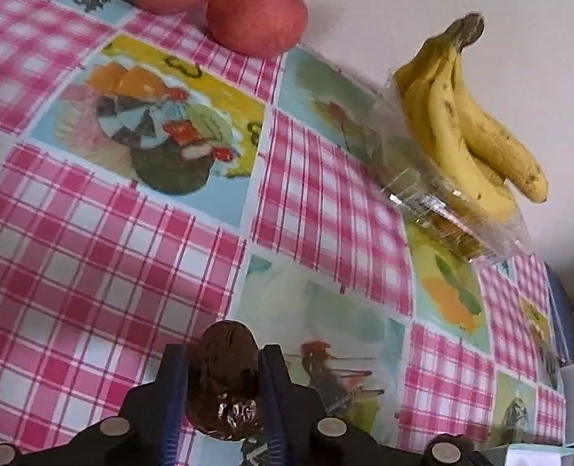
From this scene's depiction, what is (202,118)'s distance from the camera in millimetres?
206

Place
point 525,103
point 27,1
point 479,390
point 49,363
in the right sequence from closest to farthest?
point 49,363 → point 27,1 → point 479,390 → point 525,103

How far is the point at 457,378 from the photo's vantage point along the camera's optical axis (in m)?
0.24

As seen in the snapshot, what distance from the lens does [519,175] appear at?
298 millimetres

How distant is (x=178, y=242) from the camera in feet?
0.53

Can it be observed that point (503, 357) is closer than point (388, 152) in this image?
No

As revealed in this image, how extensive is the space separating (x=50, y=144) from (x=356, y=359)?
0.615ft

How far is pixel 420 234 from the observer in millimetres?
289

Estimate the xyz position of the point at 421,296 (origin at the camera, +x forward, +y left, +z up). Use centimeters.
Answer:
(24.7, -9.3, -4.2)

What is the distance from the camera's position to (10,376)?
10.0 cm

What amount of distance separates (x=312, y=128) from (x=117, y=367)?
21.3 centimetres

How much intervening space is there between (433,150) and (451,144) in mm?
14

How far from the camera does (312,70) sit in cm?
32.7

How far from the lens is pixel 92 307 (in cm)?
13.0

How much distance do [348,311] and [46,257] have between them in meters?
0.15

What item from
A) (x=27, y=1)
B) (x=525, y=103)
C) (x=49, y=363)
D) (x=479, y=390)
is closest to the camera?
(x=49, y=363)

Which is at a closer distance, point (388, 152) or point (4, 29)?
point (4, 29)

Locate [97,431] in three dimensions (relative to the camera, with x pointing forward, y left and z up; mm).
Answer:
(63, 37, -41)

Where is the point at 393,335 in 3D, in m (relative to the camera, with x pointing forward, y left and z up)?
(0.216, -0.065, -0.060)

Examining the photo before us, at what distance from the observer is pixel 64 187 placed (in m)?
0.14

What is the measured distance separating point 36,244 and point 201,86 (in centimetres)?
14.4

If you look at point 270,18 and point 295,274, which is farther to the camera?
point 270,18

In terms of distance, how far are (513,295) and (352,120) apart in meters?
0.27
